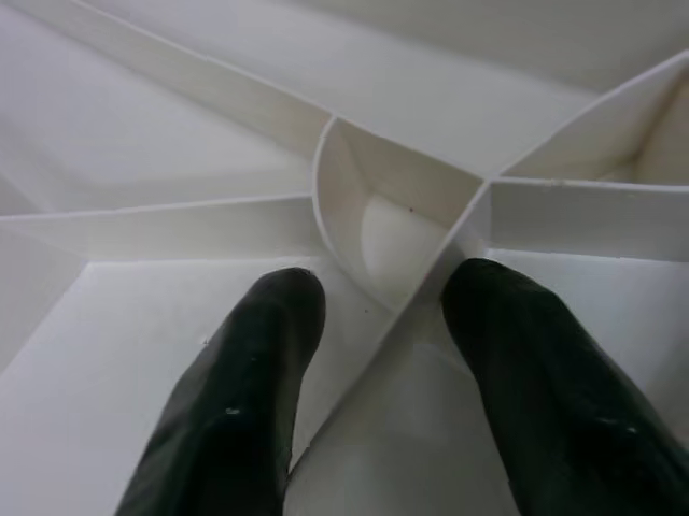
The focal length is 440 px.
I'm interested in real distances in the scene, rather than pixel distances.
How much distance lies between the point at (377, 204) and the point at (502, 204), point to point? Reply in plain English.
Straight-line distance, the point at (377, 204) to the point at (502, 204): 42 mm.

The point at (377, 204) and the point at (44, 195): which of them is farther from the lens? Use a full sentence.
Comparing the point at (44, 195) and the point at (377, 204), the more distant object is the point at (44, 195).

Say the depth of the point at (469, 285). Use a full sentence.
From the viewpoint of this photo, the point at (469, 285) is 86 mm away.

